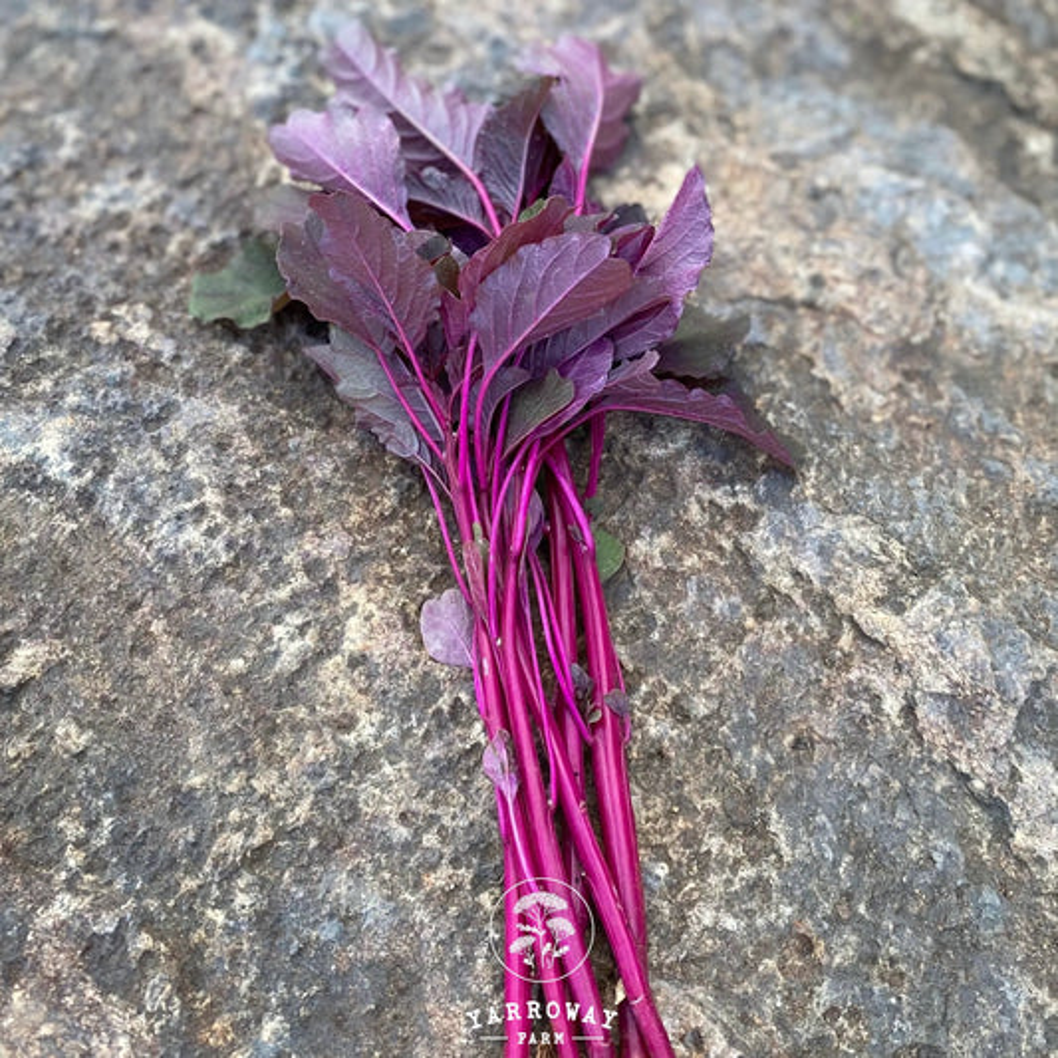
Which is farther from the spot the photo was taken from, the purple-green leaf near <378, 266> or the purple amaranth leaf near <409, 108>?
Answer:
the purple amaranth leaf
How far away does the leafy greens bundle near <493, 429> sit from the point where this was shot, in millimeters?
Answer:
598 millimeters
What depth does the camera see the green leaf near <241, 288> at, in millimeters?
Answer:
626 millimeters
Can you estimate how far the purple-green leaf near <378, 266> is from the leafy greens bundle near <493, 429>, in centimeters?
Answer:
7.4 centimeters
